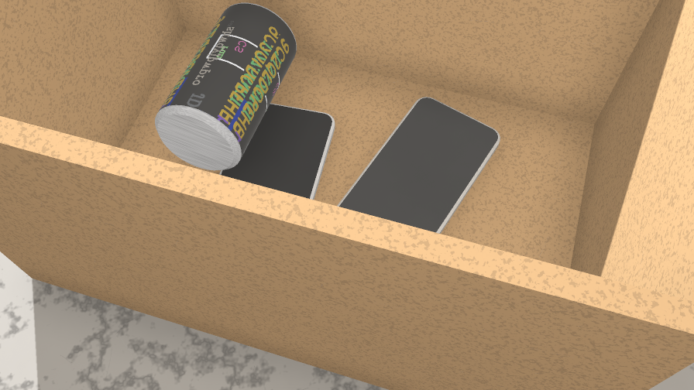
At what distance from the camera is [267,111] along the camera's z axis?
53.3cm

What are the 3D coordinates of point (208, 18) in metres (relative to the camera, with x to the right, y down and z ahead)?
(-0.118, -0.150, 0.565)

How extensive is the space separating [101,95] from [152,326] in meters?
0.172

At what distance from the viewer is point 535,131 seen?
0.527 metres

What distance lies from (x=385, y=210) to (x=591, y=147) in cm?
17.1

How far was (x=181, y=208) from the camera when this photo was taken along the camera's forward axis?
0.272 m

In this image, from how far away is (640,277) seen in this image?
0.298 meters

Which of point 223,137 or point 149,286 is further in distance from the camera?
point 223,137

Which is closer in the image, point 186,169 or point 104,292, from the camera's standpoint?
point 186,169

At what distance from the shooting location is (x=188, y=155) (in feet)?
1.596

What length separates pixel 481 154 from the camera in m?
0.508

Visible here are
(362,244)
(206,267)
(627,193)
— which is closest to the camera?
(362,244)

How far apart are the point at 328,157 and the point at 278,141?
0.134 ft

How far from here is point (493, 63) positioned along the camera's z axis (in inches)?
19.86

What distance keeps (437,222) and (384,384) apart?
4.84 inches

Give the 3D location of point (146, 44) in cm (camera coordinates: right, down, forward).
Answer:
(-16.0, -12.0, 52.7)

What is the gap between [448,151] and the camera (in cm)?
51.1
